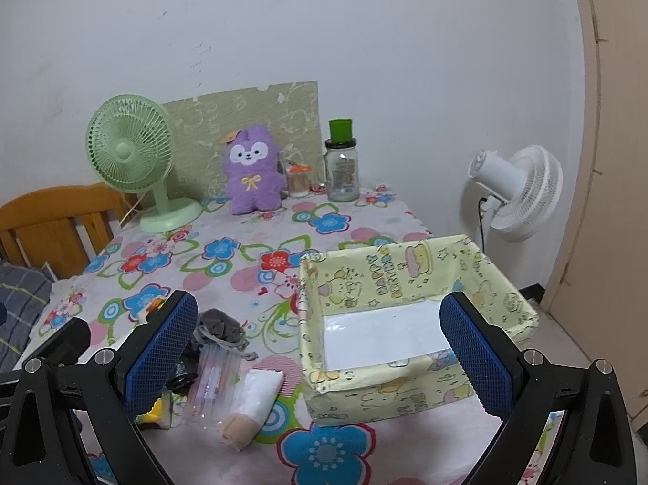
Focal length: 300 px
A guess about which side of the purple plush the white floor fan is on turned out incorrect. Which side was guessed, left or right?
left

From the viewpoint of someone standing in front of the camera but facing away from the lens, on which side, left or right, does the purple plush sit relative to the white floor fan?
left

